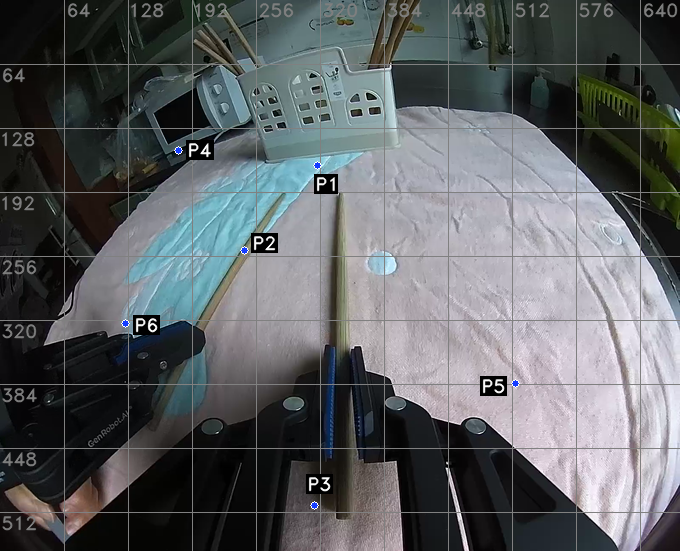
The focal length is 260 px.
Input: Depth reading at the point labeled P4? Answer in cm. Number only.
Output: 80.8
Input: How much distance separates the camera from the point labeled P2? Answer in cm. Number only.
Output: 21.1
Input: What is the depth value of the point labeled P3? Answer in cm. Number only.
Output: 8.7
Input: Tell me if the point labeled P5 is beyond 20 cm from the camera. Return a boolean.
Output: False
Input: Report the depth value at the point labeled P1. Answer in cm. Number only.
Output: 29.4
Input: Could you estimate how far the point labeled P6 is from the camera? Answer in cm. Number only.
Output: 19.1
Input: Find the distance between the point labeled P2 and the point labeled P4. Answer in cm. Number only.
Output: 98.5
